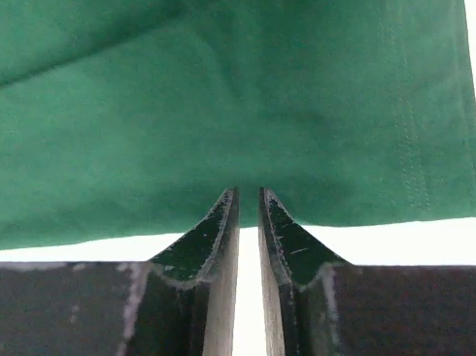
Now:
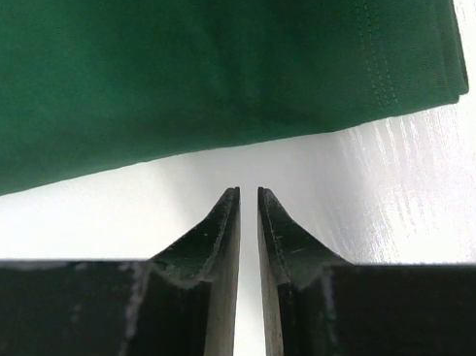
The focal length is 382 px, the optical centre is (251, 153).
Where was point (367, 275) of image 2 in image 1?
on the gripper
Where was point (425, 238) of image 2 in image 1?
hidden
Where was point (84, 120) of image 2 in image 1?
[128, 190]
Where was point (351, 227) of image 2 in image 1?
hidden
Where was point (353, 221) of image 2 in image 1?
hidden
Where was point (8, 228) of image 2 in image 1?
hidden
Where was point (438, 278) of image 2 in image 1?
on the gripper
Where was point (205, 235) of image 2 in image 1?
on the gripper
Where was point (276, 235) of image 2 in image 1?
on the gripper
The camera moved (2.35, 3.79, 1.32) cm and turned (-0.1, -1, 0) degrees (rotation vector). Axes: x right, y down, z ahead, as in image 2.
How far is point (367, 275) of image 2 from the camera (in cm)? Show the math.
Match in image 1: it moves with the camera, so can't triangulate
Depth by eye ≈ 3.4 cm
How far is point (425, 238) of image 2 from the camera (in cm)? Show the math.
Match in image 1: hidden, so can't triangulate
Depth by eye ≈ 17.5 cm
